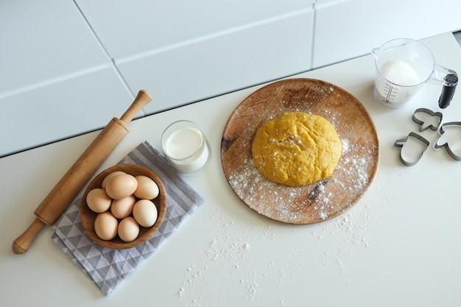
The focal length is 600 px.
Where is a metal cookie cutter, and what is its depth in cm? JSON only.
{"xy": [416, 157], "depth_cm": 112.4}
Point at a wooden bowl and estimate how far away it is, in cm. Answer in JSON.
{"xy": [142, 230], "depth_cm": 107.7}
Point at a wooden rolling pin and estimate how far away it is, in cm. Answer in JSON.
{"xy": [79, 174], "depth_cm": 114.0}
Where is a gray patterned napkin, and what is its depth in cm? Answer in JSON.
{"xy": [135, 256], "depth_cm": 109.6}
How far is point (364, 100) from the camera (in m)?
1.188
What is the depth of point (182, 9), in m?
1.078
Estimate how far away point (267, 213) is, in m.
1.094
